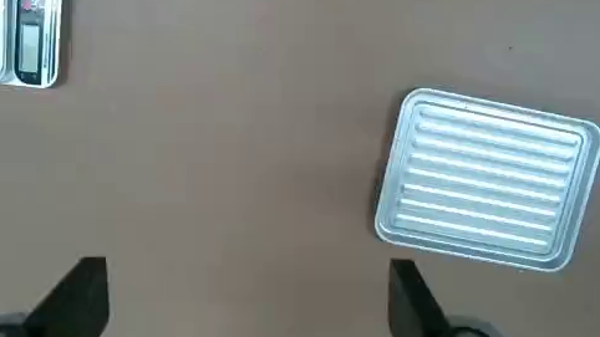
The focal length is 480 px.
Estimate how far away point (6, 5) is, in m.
0.560
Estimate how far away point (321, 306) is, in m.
0.628
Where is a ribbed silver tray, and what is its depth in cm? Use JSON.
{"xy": [489, 180], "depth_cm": 60.6}
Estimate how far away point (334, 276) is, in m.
0.623
